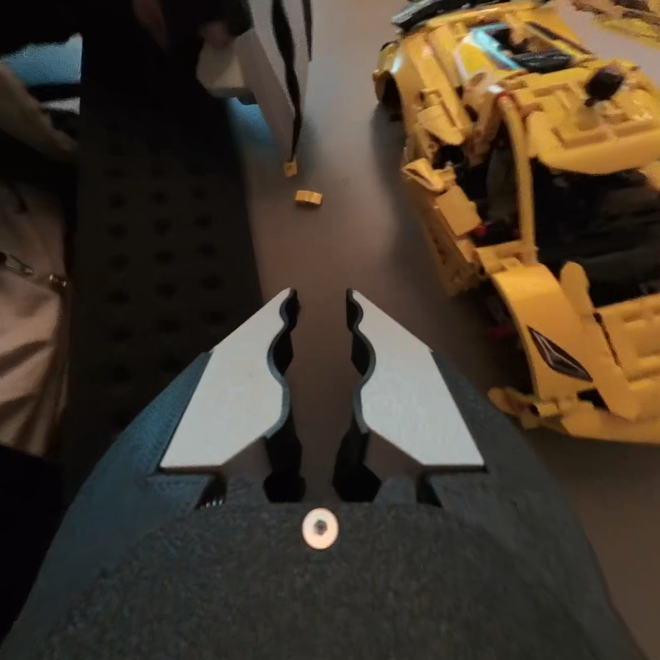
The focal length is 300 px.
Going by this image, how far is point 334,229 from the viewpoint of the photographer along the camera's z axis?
0.643 ft

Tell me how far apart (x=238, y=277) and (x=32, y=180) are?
181 mm

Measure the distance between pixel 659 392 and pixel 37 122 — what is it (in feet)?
1.18

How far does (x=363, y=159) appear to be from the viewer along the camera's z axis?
213mm

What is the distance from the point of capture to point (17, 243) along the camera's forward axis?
0.635 ft

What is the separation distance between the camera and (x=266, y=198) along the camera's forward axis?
20.5cm

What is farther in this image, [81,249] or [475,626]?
[81,249]

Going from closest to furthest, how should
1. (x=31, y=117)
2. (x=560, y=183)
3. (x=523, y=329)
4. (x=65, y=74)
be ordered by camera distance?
(x=523, y=329) < (x=560, y=183) < (x=31, y=117) < (x=65, y=74)

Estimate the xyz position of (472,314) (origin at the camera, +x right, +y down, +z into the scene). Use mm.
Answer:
(84, -10, 176)

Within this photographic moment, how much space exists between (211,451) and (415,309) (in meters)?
0.14

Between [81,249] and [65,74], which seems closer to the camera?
[81,249]

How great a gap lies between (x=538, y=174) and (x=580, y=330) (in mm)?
94

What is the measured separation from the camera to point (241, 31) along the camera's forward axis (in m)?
0.15

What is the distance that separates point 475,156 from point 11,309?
0.29 metres

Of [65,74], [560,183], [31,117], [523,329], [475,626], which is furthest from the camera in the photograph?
[65,74]

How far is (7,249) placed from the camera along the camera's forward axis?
0.618 feet

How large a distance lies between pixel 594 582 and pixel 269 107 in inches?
9.02

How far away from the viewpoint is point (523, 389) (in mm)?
163

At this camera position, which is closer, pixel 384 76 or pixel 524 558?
pixel 524 558

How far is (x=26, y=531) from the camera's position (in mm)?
133

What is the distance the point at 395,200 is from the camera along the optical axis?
0.20 m

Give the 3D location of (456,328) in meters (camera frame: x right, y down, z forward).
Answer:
(0.074, -0.001, 0.174)

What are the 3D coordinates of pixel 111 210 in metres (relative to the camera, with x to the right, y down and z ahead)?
(-0.129, -0.071, 0.172)
